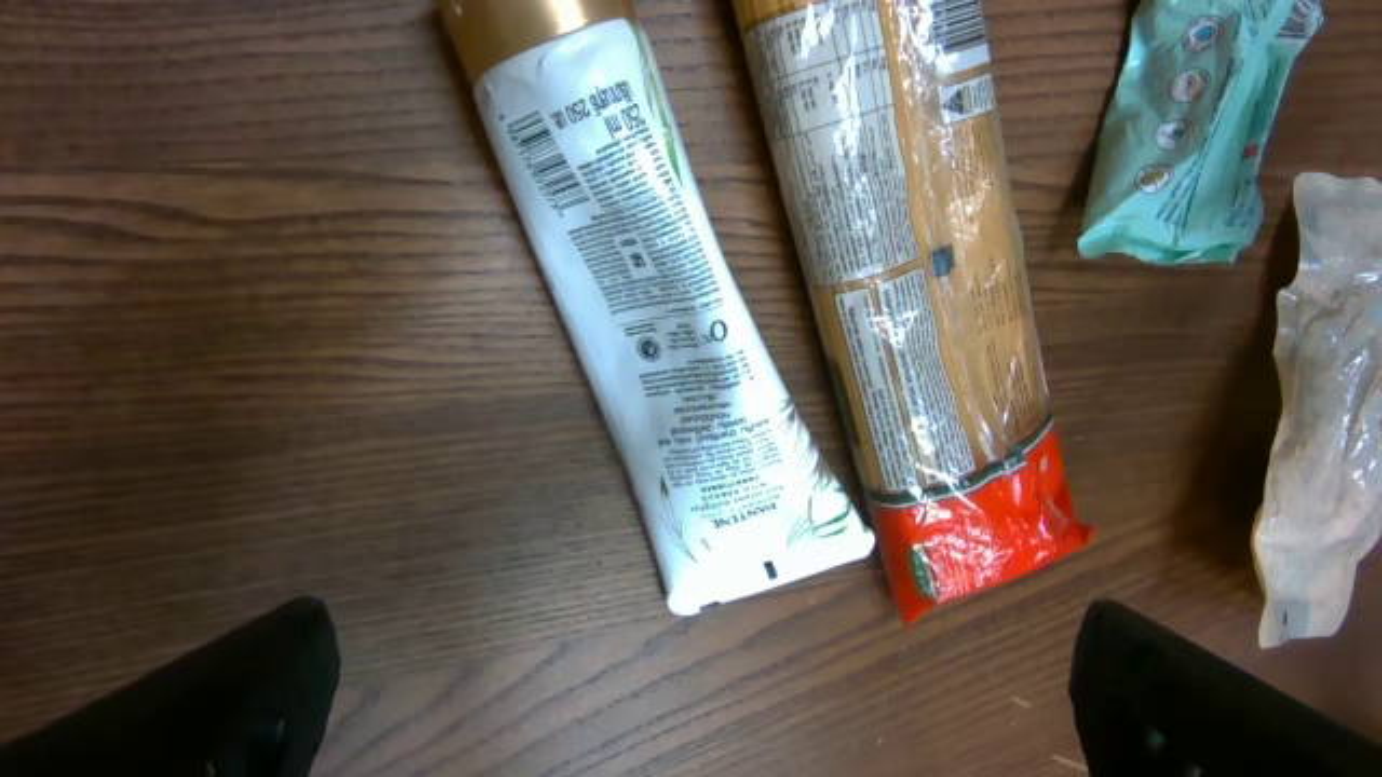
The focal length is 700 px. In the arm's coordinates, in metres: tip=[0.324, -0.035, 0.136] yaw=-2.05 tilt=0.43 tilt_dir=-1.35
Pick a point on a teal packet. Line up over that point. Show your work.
Teal packet: at (1173, 214)
Spot straight below the gripper: (543, 411)
Offset right in the image ≈ 0.237 m
Offset up in the image ≈ 0.069 m
Image right, in the arm's axes = (cos(yaw), sin(yaw)) = (cos(-2.05), sin(-2.05)) = (-0.461, -0.887)
Image up, in the arm's axes = (-sin(yaw), cos(yaw)) = (0.887, -0.461)
Move = offset right × image right + offset up × image up = 0.237 × (-0.461, -0.887) + 0.069 × (0.887, -0.461) = (-0.048, -0.242) m
Goal = tip + move = (0.324, -0.035) + (-0.048, -0.242) = (0.276, -0.277) m
Distance to move = √((-0.048)² + (-0.242)²) = 0.247 m
Lined up before the move (within 0.02 m)? 0.247 ≥ 0.02, so no
